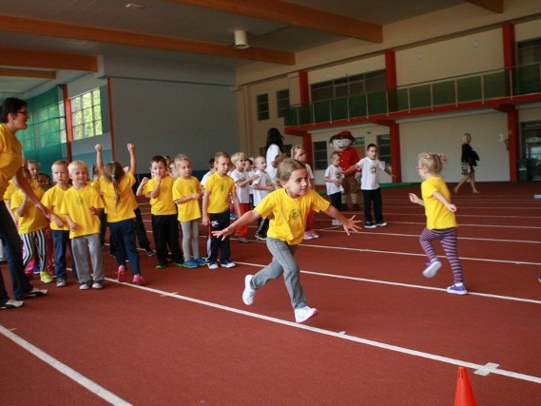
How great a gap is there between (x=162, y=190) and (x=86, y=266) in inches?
69.0

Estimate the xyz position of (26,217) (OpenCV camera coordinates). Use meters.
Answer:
(-3.49, 0.20, 7.72)

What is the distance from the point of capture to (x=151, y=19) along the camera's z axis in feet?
76.6

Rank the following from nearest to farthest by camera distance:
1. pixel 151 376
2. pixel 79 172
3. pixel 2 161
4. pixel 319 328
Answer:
pixel 151 376
pixel 319 328
pixel 2 161
pixel 79 172

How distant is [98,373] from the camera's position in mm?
3965

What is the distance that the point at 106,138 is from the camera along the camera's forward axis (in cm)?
3088

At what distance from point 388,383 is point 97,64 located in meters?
30.2

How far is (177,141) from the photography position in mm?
33274

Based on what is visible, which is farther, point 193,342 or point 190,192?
point 190,192

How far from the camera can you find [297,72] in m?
32.2

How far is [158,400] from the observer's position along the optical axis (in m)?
3.43

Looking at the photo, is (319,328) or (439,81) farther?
(439,81)

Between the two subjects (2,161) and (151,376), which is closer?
(151,376)

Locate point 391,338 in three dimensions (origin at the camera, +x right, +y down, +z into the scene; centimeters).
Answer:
(98, 110, 434)

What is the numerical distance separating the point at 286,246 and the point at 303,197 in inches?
19.4

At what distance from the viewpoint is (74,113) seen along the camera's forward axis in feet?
113

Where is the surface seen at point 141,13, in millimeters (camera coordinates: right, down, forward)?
(-5395, -7900, 22465)

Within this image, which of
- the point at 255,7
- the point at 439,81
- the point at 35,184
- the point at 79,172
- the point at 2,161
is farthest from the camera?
the point at 439,81

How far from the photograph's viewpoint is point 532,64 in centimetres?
2136

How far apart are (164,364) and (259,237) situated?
6.85m

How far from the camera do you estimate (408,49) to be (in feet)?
87.9

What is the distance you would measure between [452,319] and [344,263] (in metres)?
3.00

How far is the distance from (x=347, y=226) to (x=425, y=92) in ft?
72.7
